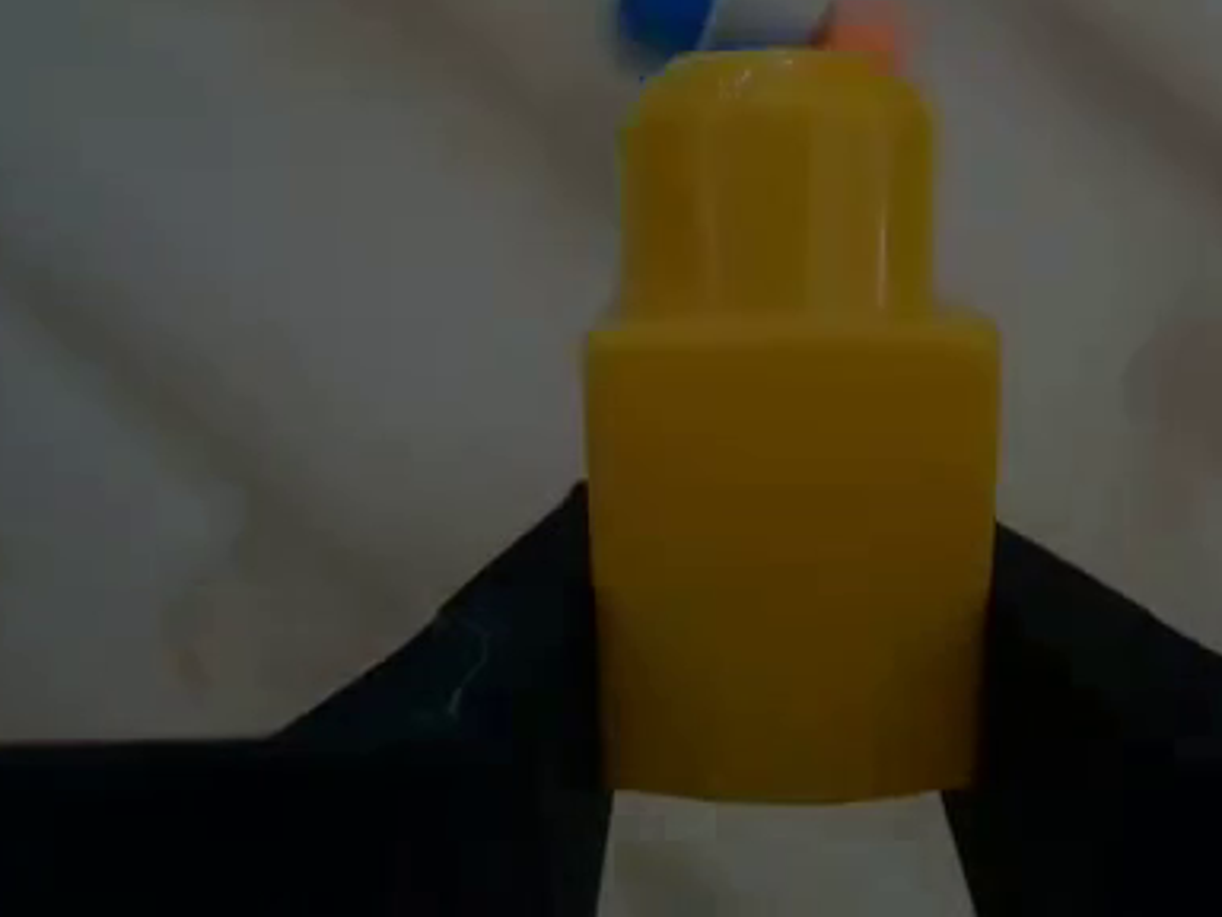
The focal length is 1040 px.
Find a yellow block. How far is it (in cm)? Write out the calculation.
Pixel: (787, 377)
Edge pixels: (792, 52), (792, 800)
Apparent size = 800 − 52 = 748 px
Physical size ≈ 6.0 cm
Depth = focal length × physical size / apparent size = 1040 × 6.0 / 748 = 8.3 cm
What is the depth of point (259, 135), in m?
0.278
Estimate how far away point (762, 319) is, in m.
0.082
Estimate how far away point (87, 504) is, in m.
0.260
